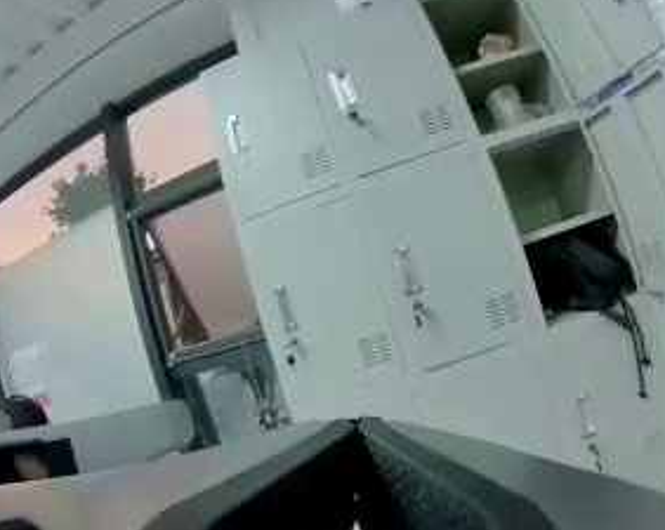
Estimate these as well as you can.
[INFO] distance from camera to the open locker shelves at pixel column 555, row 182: 39.1 in
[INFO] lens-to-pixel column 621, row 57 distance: 20.7 in
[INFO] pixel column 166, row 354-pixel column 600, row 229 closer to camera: pixel column 600, row 229
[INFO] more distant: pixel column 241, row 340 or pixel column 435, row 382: pixel column 241, row 340
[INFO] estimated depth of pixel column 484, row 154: 28.4 in
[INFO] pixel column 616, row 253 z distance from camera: 28.3 in
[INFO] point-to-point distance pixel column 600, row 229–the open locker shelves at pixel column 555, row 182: 11.2 in
